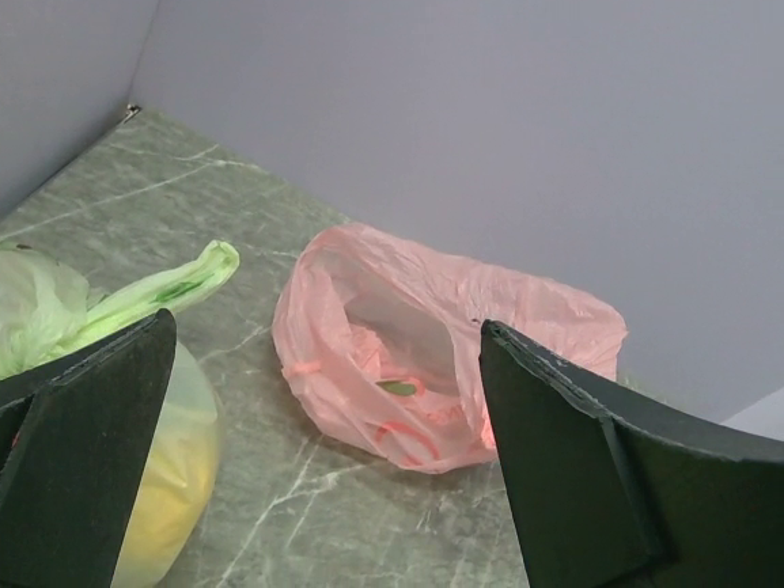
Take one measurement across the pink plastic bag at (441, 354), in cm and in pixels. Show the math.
Actual span ≈ 21.9 cm
Edge pixels: (408, 468), (469, 259)
Span in pixels = √((469 − 408)² + (468 − 259)²) = 218 px
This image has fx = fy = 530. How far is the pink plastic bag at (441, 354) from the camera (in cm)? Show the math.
Depth = focal length × actual span / span in pixels = 530 × 21.9 / 218 = 53.2 cm
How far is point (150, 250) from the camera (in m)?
0.59
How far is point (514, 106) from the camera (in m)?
0.72
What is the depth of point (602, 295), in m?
0.88
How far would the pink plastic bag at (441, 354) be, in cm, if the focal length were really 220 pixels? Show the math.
Depth = focal length × actual span / span in pixels = 220 × 21.9 / 218 = 22.1 cm
